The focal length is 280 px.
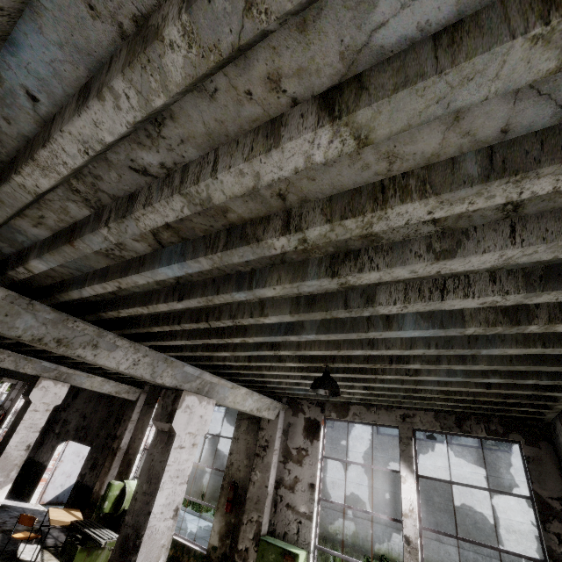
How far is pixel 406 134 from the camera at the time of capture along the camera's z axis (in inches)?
49.6

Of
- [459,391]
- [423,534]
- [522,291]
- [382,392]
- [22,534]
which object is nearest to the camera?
[522,291]

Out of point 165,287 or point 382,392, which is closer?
point 165,287

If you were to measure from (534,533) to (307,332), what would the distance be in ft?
48.0

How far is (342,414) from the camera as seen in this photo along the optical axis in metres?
6.52

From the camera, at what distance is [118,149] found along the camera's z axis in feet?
5.25

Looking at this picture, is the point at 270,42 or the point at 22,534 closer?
the point at 270,42

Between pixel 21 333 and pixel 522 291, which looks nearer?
pixel 522 291

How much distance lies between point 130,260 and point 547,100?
2960 mm

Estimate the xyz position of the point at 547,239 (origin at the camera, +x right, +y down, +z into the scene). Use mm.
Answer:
(1374, -215, 1448)

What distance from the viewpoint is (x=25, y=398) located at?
777 cm

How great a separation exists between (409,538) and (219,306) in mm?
5384

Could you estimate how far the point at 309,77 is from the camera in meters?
1.13

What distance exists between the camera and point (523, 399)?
390 cm

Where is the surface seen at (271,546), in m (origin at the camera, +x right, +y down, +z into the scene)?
(-0.18, 5.30, 5.60)

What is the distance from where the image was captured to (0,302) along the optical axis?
9.93ft

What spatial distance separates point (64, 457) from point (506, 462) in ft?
60.4

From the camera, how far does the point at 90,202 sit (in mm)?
2049

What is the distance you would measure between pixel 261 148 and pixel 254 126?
15 centimetres

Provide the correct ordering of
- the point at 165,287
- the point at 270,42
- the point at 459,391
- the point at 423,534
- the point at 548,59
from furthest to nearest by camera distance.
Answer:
the point at 423,534 → the point at 459,391 → the point at 165,287 → the point at 270,42 → the point at 548,59

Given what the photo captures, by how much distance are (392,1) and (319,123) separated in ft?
1.34

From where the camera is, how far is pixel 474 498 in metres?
11.7

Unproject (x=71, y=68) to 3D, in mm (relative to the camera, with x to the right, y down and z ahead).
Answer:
(-937, -953, 1258)
